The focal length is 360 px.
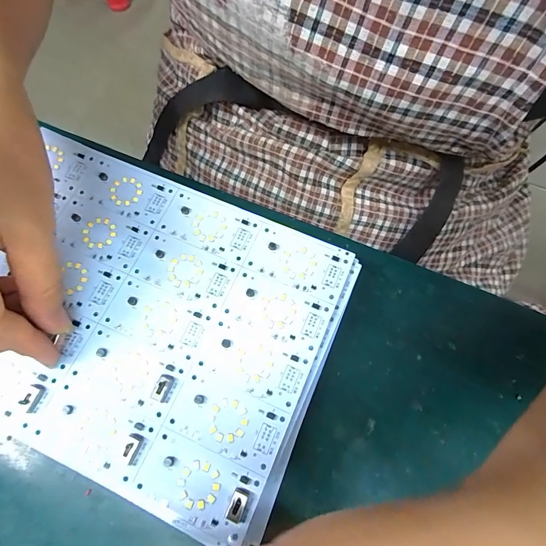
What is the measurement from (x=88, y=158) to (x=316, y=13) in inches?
6.62

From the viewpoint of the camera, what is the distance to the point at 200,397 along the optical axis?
18.9 centimetres

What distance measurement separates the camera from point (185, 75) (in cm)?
28.1

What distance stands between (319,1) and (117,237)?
0.536 ft

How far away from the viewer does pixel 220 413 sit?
0.612 ft

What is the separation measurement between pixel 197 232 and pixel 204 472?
5.22 inches

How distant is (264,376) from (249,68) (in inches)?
6.57

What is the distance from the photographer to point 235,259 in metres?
0.215

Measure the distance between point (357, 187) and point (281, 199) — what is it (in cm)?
5.6

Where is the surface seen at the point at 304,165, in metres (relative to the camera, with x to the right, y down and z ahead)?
(0.022, -0.074, 0.245)

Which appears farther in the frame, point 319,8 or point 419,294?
point 419,294

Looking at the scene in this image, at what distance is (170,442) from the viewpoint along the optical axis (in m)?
0.181

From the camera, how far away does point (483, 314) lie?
23.7cm

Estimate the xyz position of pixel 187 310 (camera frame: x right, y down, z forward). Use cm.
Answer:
(-4.9, 2.2, 20.5)

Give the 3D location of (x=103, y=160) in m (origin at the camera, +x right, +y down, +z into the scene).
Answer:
(-0.113, -0.075, 0.236)

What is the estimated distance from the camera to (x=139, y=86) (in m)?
1.442

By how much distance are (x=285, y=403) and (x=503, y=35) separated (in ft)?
0.613

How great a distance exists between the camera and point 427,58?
0.484 feet

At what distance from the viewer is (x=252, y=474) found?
0.176 metres

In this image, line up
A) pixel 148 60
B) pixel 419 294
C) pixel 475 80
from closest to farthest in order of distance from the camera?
pixel 475 80, pixel 419 294, pixel 148 60

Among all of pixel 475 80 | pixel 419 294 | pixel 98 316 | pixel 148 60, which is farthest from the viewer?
pixel 148 60

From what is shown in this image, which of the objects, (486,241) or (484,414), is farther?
(486,241)

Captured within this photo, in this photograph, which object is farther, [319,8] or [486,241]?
[486,241]
